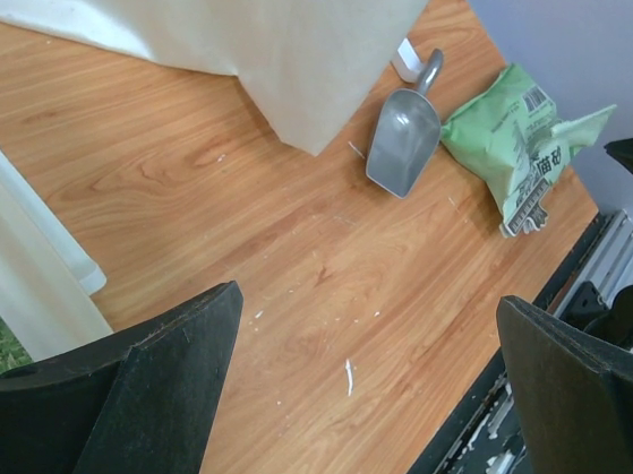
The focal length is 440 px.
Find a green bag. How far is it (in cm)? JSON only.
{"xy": [510, 136], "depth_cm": 57.5}
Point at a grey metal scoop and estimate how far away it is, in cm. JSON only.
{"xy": [405, 138], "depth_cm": 51.3}
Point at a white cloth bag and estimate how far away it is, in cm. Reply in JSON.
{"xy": [308, 36], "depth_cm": 32.6}
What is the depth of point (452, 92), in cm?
63.2
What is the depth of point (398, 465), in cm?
42.8
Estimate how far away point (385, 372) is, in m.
0.449
